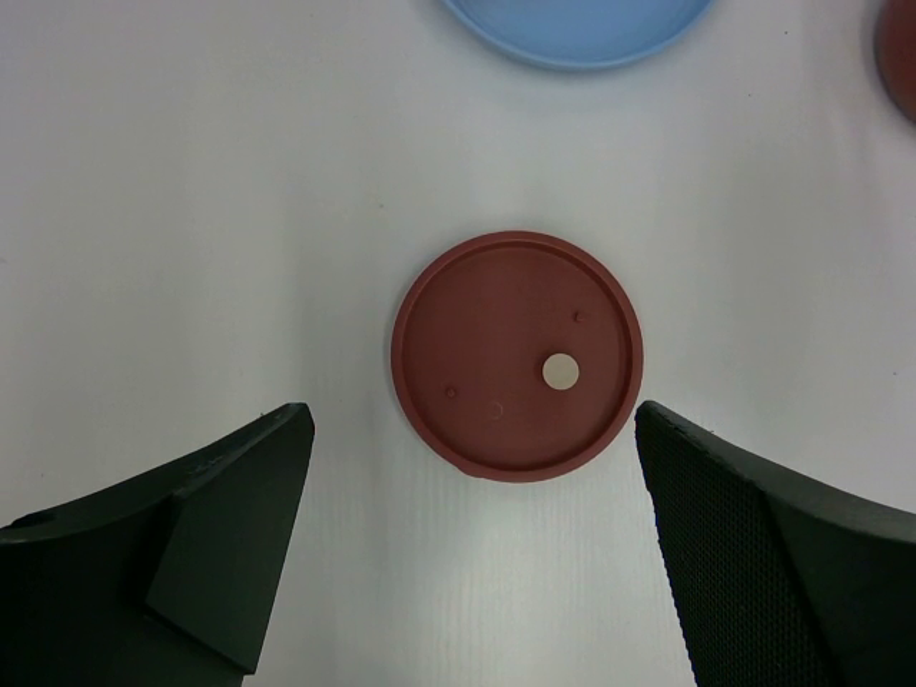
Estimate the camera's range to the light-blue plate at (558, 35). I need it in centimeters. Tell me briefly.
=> Close to 34.7 centimetres.
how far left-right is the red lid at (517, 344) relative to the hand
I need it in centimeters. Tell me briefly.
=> About 2.8 centimetres right, I think.
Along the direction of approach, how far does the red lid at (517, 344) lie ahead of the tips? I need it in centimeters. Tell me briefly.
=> I'd say 13.0 centimetres.
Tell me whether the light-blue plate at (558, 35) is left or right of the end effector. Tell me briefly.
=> Right, I think.
